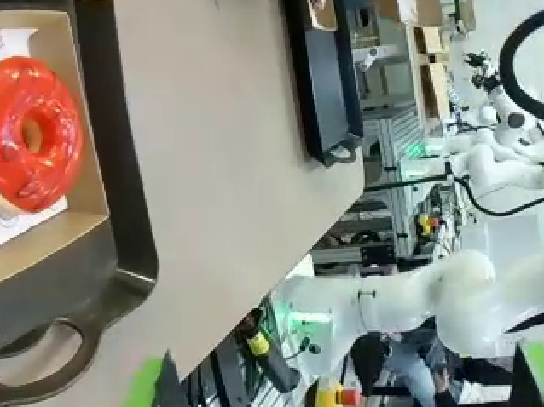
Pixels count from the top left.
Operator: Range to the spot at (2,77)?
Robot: 33.9 cm
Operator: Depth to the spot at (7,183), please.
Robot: 33.9 cm
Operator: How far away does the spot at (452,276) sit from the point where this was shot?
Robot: 108.5 cm
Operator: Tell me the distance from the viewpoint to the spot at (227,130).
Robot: 69.2 cm
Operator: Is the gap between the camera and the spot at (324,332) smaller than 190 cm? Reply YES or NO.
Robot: YES
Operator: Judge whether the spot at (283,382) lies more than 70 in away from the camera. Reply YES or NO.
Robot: NO
